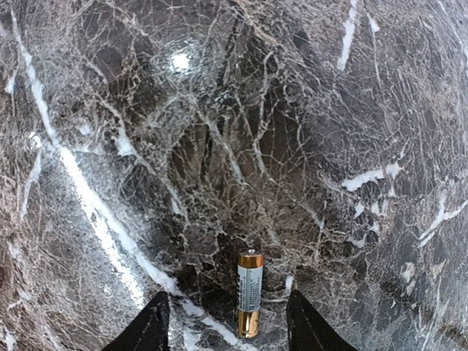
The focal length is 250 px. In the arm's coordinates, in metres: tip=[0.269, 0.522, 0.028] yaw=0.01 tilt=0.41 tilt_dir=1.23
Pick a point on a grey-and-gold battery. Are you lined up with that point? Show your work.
Grey-and-gold battery: at (249, 302)
Spot straight below the gripper: (224, 291)
Gap right in the image ≈ 0.009 m
Gap up in the image ≈ -0.001 m
Image right, in the arm's axes = (cos(yaw), sin(yaw)) = (cos(0.01), sin(0.01)) = (1.000, 0.010)
Image up, in the arm's axes = (-sin(yaw), cos(yaw)) = (-0.010, 1.000)
Move = gap right · image right + gap up · image up = 0.009 · (1.000, 0.010) + (-0.001) · (-0.010, 1.000) = (0.009, -0.001) m
Goal = tip + move = (0.269, 0.522) + (0.009, -0.001) = (0.278, 0.521) m
Length of the move = √(0.009² + (-0.001)²) = 0.009 m
Lined up (within 0.02 m)? 0.009 < 0.02, so yes
